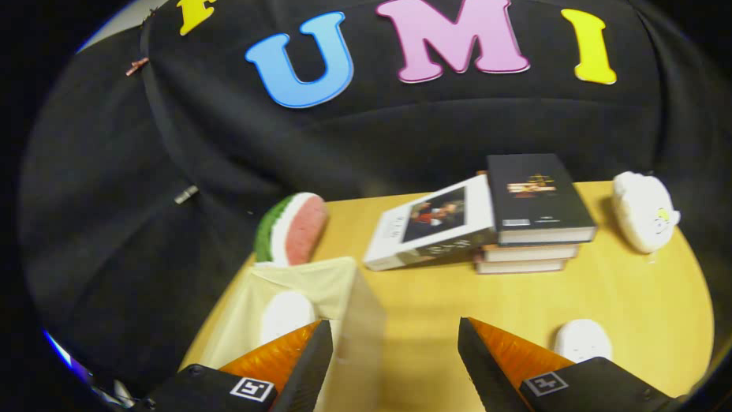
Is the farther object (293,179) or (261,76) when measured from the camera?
(293,179)

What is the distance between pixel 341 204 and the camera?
84.4cm

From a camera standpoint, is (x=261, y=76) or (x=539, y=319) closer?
(x=539, y=319)

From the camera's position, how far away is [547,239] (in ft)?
1.032

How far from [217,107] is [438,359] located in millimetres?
1044

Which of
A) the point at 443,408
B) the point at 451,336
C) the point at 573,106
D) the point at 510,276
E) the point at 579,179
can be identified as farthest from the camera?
the point at 579,179

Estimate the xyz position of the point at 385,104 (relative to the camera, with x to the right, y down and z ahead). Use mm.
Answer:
(48, -339, 700)

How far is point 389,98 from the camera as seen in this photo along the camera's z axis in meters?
0.686

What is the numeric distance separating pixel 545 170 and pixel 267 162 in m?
0.851

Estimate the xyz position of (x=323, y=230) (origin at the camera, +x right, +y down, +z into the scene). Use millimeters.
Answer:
(-121, 79, 728)

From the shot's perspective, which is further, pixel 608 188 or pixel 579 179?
pixel 579 179

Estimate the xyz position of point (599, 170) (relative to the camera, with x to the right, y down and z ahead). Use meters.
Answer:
(0.797, -0.164, 0.621)

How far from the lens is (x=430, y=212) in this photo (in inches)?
19.49

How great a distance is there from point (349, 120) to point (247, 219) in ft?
2.169

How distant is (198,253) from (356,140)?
0.847 m

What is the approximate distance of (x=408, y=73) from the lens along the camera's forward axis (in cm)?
62.9

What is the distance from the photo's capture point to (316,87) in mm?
701

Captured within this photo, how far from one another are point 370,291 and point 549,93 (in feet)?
2.480

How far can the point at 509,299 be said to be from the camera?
1.145ft

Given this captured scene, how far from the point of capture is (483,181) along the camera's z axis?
464 millimetres

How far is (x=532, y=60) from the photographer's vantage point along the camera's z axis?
1.626 ft

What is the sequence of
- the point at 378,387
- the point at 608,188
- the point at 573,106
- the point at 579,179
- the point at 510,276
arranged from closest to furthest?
1. the point at 378,387
2. the point at 510,276
3. the point at 608,188
4. the point at 573,106
5. the point at 579,179

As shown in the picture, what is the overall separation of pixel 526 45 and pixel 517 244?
0.631 m
